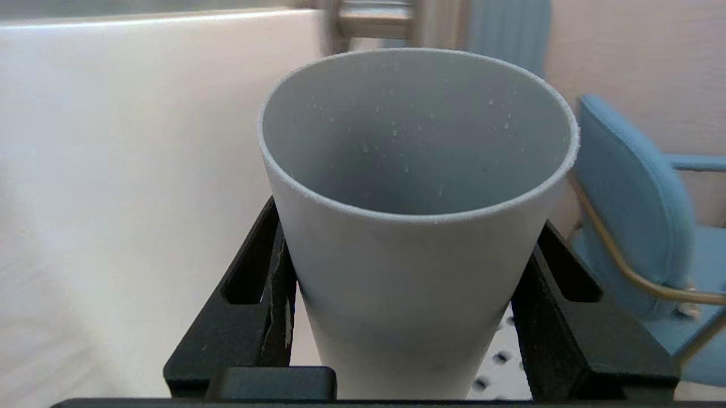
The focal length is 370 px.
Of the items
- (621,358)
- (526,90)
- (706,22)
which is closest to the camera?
(621,358)

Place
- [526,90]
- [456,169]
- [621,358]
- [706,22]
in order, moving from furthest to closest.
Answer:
1. [706,22]
2. [456,169]
3. [526,90]
4. [621,358]

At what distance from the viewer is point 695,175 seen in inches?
40.79

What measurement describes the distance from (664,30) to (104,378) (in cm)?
128.9

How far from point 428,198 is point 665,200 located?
0.590 m

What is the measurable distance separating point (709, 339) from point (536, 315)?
0.783 m

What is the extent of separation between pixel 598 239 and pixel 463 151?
0.759 m

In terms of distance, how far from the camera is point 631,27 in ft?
3.059

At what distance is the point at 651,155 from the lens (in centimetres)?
56.8

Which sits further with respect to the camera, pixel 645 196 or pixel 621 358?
pixel 645 196

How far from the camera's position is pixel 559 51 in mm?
996

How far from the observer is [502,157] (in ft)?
0.374

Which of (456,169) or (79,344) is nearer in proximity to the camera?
(456,169)

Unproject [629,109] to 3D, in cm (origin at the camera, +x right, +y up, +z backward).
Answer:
(74.8, 27.6, -102.2)

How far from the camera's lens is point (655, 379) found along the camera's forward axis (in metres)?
0.068

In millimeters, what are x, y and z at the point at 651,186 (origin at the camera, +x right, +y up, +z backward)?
(455, 34, -574)

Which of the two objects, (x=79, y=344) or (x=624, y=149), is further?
(x=624, y=149)

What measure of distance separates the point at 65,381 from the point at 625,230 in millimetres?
826

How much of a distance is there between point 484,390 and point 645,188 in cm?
55.5

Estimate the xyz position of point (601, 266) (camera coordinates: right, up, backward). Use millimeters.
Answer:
(480, -117, -734)

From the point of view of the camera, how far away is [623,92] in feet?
3.305

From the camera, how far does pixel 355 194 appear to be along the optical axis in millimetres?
141

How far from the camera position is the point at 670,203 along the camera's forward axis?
544 mm
